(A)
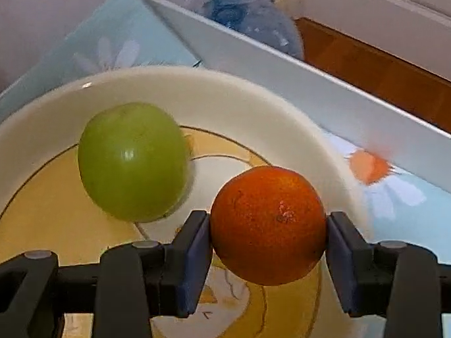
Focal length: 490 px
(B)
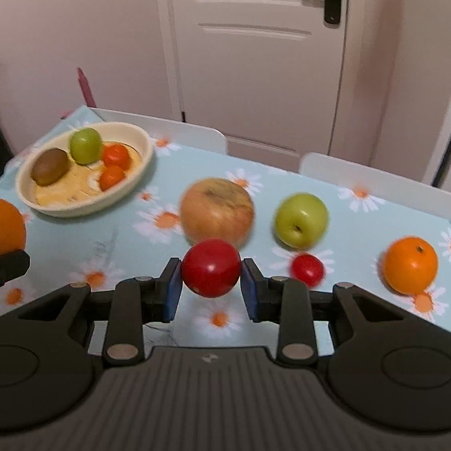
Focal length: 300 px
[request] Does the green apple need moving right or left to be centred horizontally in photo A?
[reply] right
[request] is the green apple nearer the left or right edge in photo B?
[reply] right
